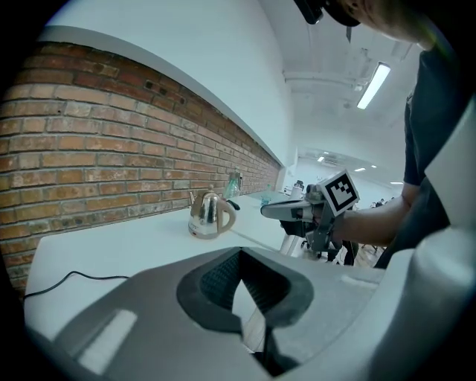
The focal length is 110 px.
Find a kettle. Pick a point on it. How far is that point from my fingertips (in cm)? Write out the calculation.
Where the fingertips would meet: at (248, 241), depth: about 11.0 cm
Kettle: at (205, 224), depth: about 44.8 cm
Forward = object depth - fingertip depth = 44.8 - 11.0 = 33.8 cm
Right of the fingertips: about -15.7 cm
Down from the fingertips: about 9.2 cm
Total distance = sqrt(forward^2 + right^2 + down^2) = sqrt(33.8^2 + (-15.7)^2 + 9.2^2) = 38.4 cm
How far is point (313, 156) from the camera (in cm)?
558.7
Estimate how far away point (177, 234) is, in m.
0.430
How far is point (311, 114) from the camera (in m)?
2.780
